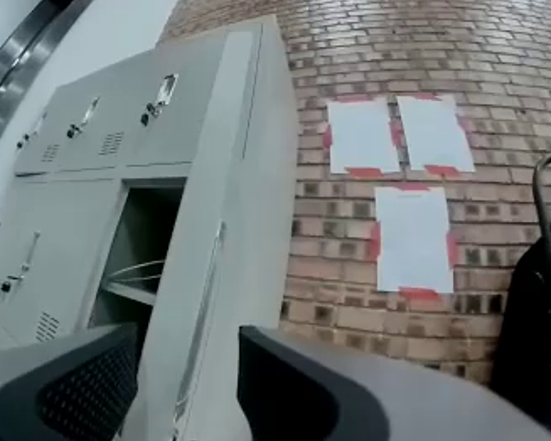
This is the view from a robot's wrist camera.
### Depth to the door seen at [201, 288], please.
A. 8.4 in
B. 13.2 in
B

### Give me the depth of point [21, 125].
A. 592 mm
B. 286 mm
A

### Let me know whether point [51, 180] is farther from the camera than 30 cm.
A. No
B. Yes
B

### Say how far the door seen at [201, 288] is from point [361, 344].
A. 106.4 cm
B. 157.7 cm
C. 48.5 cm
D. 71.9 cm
C

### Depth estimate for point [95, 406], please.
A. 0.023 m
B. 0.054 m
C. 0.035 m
B

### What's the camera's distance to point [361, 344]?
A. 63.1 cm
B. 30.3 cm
A

